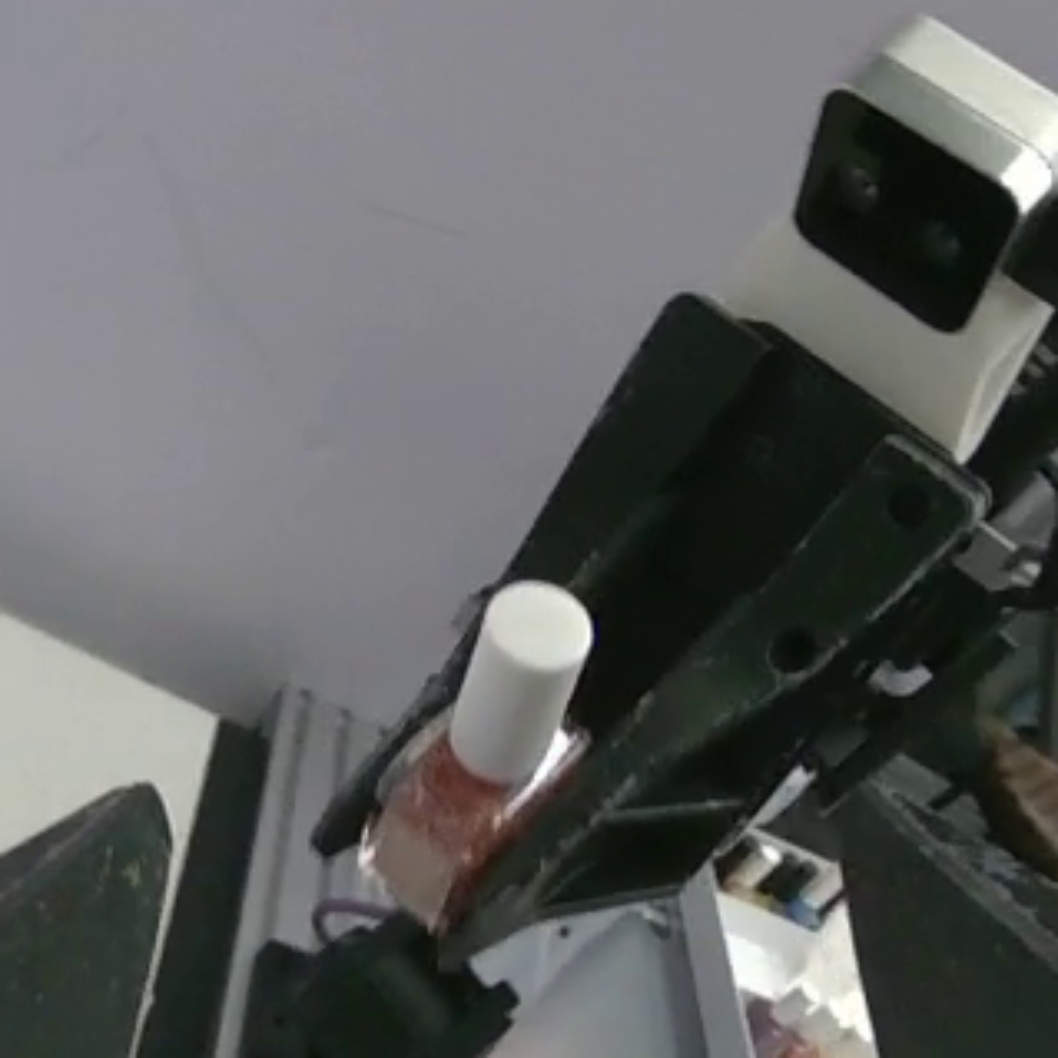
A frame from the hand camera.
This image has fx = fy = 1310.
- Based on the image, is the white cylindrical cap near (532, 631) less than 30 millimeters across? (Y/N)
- Y
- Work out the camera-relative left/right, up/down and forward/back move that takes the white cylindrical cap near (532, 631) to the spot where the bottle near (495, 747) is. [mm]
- left 6 millimeters, down 18 millimeters, forward 10 millimeters
